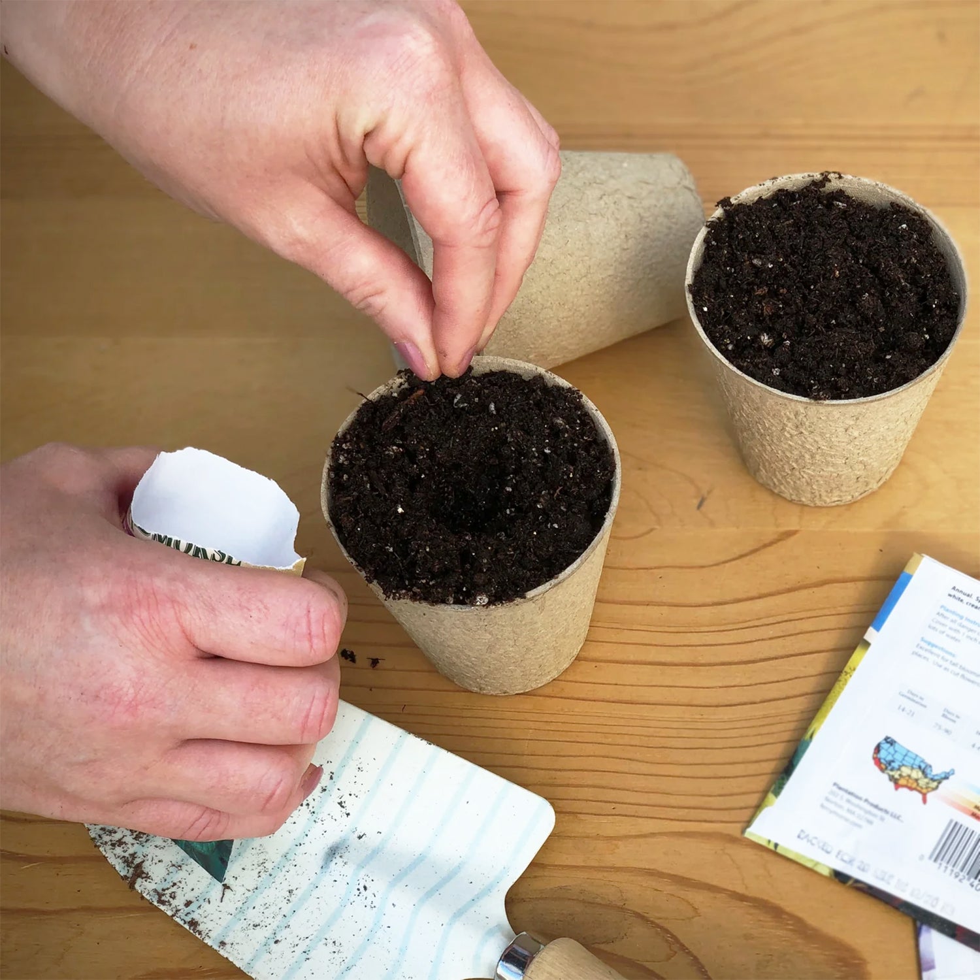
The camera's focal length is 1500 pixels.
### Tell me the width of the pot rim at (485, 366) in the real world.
7.7 cm

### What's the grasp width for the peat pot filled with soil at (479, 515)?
7.2 cm

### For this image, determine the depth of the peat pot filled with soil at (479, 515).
38.6 cm

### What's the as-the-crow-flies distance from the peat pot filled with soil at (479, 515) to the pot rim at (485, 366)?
4.0 cm

